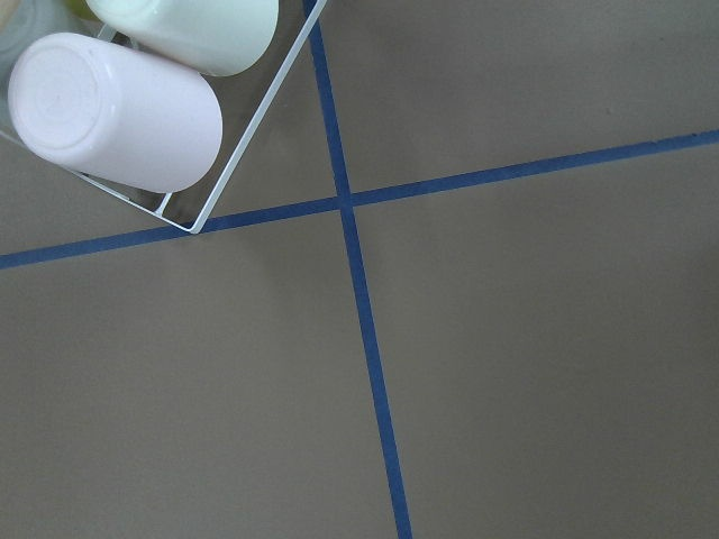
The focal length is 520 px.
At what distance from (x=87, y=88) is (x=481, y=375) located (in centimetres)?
29.7

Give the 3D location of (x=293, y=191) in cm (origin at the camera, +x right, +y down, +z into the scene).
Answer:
(-4.9, -6.0, 38.5)

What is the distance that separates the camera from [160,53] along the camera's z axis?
272mm

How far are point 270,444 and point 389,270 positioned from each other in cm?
15.0

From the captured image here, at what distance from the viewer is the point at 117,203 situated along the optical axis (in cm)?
38.3

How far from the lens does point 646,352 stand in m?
0.377

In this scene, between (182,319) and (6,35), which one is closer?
(6,35)

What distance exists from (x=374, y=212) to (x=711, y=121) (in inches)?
10.32

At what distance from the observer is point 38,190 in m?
0.384

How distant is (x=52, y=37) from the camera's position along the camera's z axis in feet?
0.737

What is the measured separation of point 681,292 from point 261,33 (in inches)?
13.28

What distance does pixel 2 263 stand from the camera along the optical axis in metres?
0.380

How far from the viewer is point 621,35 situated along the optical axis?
0.395 meters

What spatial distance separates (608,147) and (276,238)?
25.5 centimetres

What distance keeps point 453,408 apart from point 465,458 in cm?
3.6

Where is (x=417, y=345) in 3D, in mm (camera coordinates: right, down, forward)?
(41, 52, 377)

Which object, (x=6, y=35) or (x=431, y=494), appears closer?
(x=6, y=35)

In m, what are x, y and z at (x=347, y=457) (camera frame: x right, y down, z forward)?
(-0.009, 0.131, 0.371)

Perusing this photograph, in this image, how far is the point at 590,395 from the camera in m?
0.374

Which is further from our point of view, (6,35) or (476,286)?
(476,286)

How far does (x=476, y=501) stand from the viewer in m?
0.369
